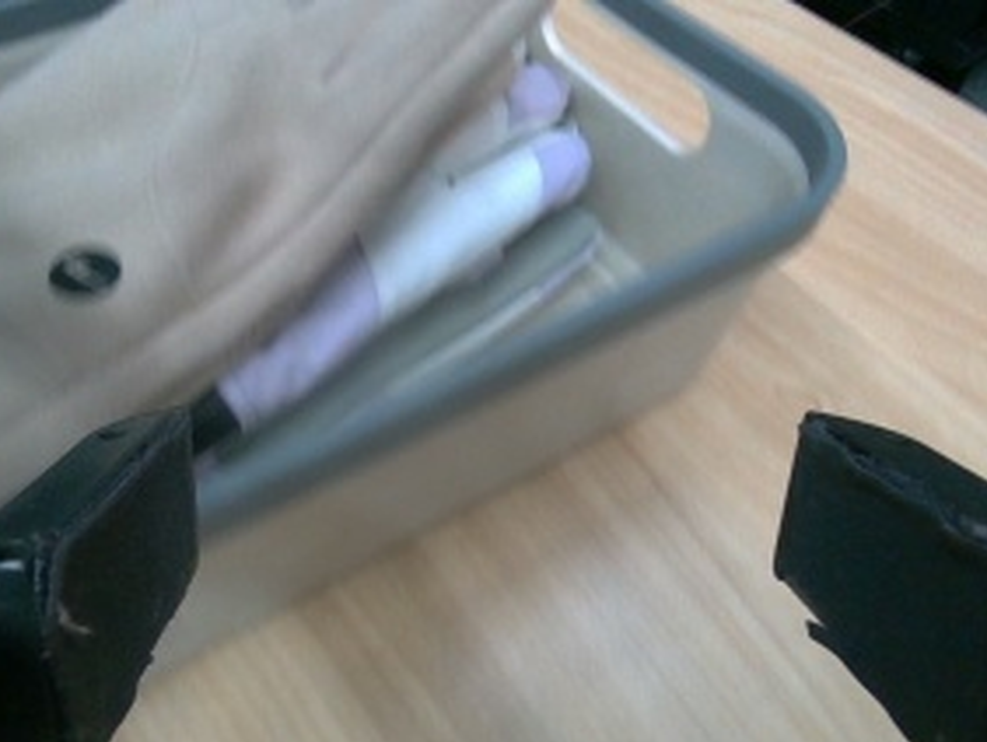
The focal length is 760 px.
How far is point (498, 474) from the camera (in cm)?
22.0
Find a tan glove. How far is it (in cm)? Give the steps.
Location: (218, 131)
Edges: (24, 78), (222, 370)
Size in the image = sqrt((222 - 24)^2 + (370 - 78)^2) = 353 px
Physical size ≈ 8.7 cm
Depth = focal length * physical size / size in the image = 760 * 8.7 / 353 = 18.7 cm
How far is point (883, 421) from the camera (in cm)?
25.1
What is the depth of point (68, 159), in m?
0.18
